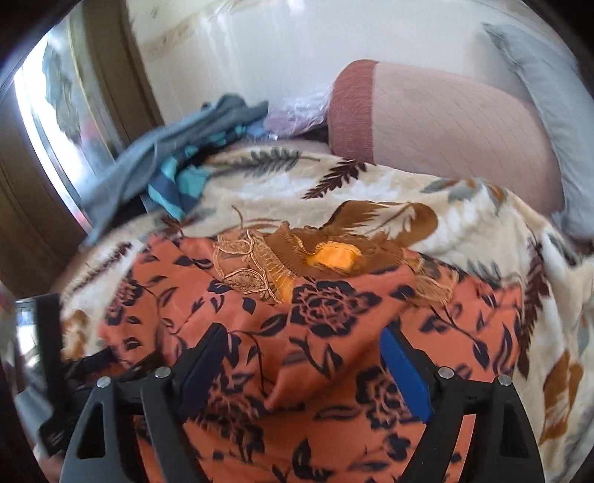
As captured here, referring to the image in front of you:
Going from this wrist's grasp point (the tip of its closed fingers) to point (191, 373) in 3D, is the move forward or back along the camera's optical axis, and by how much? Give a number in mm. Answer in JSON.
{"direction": "back", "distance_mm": 62}

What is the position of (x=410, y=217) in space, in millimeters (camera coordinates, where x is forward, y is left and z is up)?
(258, -136, 56)

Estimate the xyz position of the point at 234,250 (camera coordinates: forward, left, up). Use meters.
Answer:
(0.241, 0.073, 0.013)

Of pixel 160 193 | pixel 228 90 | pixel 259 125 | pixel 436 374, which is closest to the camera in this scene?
pixel 436 374

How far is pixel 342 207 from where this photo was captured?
0.283 meters

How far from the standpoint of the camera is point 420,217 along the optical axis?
25.7cm

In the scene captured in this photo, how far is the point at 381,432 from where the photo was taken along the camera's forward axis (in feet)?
0.392

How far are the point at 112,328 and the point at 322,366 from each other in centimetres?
20.5

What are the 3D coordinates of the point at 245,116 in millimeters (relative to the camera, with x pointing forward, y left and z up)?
(501, 145, 383)

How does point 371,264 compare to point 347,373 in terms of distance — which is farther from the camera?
point 371,264

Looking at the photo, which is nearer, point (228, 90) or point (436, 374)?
point (436, 374)

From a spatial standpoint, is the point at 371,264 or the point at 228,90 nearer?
the point at 371,264

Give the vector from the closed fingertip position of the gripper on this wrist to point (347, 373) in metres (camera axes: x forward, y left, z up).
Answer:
(0.019, -0.032, -0.043)

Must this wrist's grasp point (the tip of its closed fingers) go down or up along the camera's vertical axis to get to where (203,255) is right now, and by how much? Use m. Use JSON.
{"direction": "up", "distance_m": 0.044}

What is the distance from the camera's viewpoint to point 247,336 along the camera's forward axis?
0.551 feet

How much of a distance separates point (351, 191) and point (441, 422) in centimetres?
30.0

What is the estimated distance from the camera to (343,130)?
40.5 cm

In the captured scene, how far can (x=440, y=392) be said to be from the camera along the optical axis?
6.0 centimetres

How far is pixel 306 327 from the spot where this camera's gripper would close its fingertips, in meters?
0.031

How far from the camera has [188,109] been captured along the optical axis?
0.813m

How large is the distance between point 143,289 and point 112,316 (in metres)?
0.049

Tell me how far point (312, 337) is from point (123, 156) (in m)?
0.479

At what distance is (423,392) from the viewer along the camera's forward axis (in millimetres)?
62

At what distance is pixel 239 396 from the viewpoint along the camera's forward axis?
0.141 metres

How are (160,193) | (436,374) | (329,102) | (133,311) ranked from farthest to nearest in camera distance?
(329,102) → (160,193) → (133,311) → (436,374)

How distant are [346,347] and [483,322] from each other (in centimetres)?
13.0

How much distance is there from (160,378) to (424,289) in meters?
0.215
